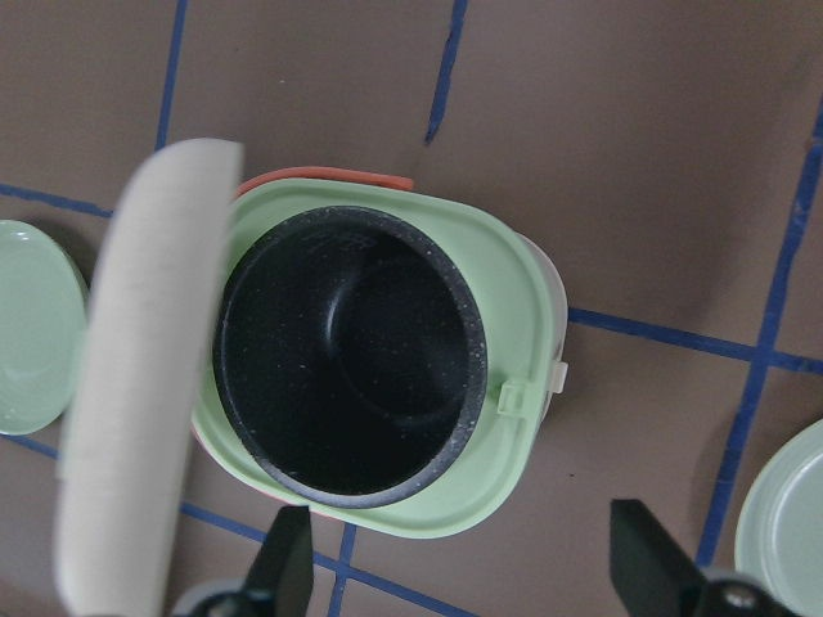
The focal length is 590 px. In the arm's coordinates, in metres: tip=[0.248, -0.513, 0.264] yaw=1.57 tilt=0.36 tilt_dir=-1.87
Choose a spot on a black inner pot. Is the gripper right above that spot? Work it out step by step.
Black inner pot: pixel (341, 373)
Spot straight below the gripper: (525, 445)
Gap right in the image ≈ -0.137 m
Gap up in the image ≈ 0.020 m
Image right, in the arm's axes = (cos(yaw), sin(yaw)) = (cos(1.57), sin(1.57)) = (0.001, 1.000)
Image up, in the arm's axes = (-sin(yaw), cos(yaw)) = (-1.000, 0.001)
Move = gap right · image right + gap up · image up = -0.137 · (0.001, 1.000) + 0.020 · (-1.000, 0.001) = (-0.020, -0.137) m
Target = tip + move = (0.248, -0.513) + (-0.020, -0.137) = (0.228, -0.650) m
Distance to move = √((-0.020)² + (-0.137)²) = 0.138 m
Lined up (within 0.02 m)? 0.138 ≥ 0.02, so no
